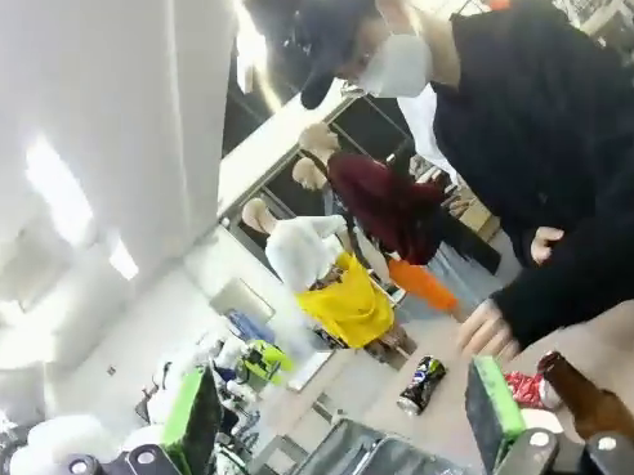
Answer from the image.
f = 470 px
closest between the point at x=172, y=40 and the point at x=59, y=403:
the point at x=172, y=40
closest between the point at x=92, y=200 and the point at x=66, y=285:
the point at x=92, y=200
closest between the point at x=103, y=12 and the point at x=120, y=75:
the point at x=103, y=12
